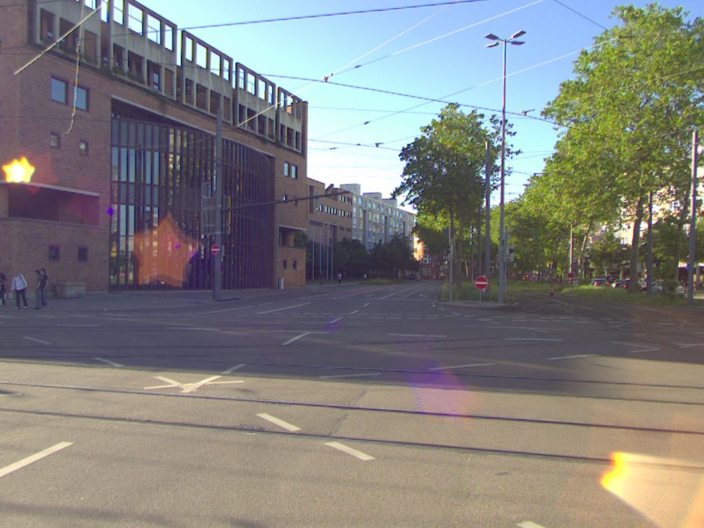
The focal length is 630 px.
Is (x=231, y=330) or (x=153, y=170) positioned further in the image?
(x=153, y=170)

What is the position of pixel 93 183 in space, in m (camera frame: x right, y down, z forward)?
(-16.64, -5.03, 38.74)

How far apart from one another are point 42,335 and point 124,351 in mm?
3106

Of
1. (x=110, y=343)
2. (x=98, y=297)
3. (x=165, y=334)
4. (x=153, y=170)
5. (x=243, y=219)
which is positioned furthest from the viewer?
(x=243, y=219)

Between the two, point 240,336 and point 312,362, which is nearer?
point 312,362

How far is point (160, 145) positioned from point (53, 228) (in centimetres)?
1075

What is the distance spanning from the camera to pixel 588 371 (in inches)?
420

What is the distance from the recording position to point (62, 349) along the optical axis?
11.2 metres

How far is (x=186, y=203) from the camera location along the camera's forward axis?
44990 mm

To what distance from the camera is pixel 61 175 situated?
119 ft

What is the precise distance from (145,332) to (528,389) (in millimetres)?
8928

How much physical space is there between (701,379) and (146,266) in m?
42.9

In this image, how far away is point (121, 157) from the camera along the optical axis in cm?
4396

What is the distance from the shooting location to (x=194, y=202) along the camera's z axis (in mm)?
45449

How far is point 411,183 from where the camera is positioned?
184ft

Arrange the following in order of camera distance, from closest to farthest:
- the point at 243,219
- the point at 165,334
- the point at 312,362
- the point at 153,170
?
the point at 312,362
the point at 165,334
the point at 153,170
the point at 243,219

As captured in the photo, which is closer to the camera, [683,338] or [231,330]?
[231,330]

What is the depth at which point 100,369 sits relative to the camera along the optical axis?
890 cm

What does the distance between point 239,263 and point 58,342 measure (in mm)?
38302

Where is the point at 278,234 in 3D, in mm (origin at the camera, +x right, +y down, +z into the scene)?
(-8541, -3266, 72333)

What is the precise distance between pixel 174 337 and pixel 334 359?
14.7 feet

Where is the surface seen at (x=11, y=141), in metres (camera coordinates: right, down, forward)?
(-19.04, -6.65, 32.95)

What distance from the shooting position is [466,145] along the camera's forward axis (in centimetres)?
4921
